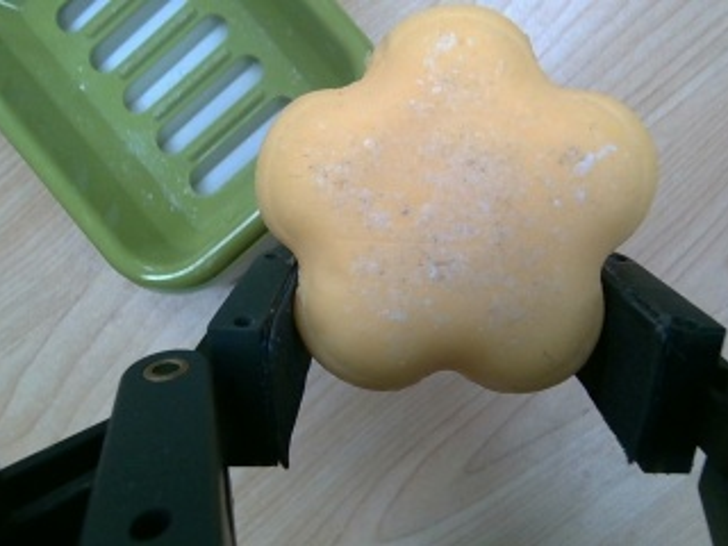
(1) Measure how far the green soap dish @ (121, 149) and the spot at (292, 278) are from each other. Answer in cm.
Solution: It comes to 11cm.
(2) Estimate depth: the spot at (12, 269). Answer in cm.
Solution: Somewhere near 18cm.
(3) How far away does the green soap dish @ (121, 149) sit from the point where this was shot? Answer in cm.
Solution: I'd say 16cm.
